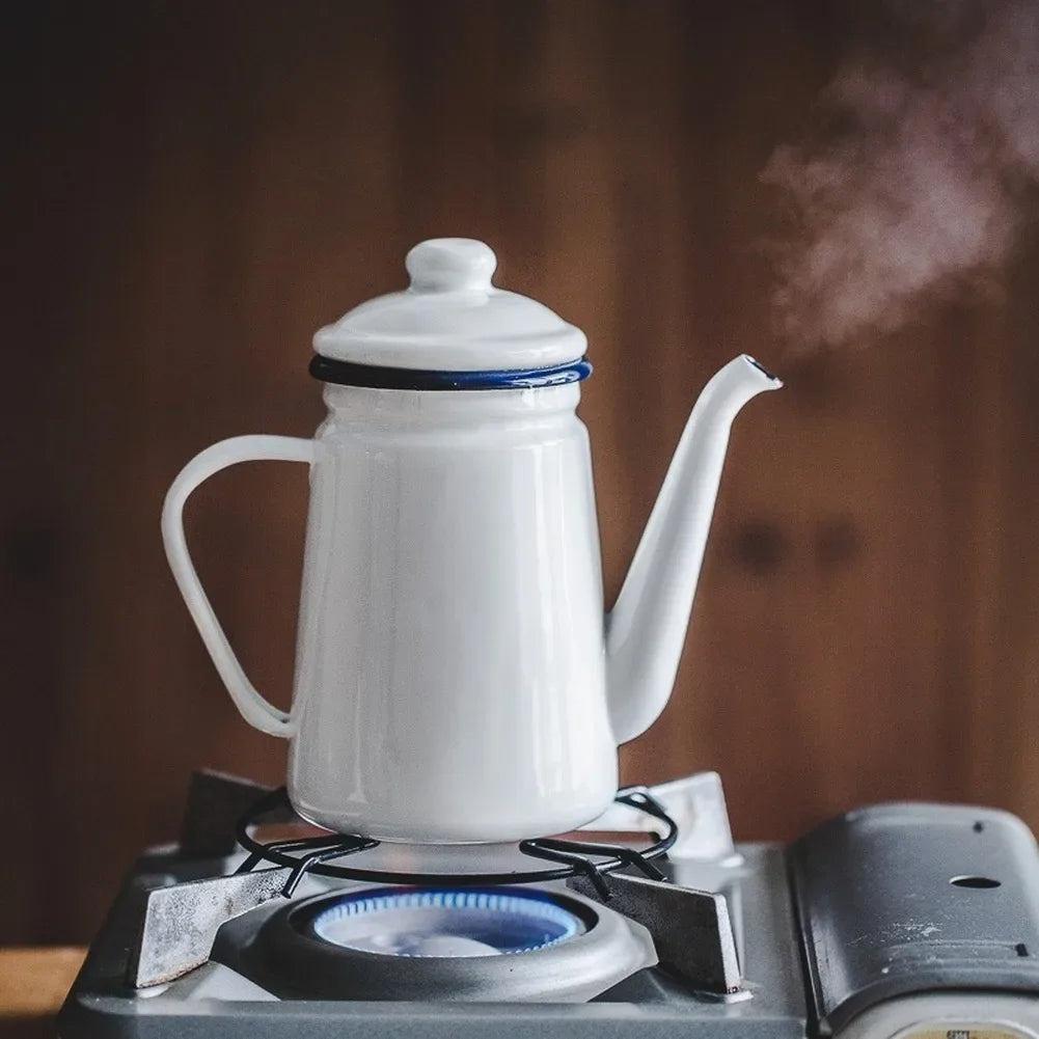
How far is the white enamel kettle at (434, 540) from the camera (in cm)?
116.1
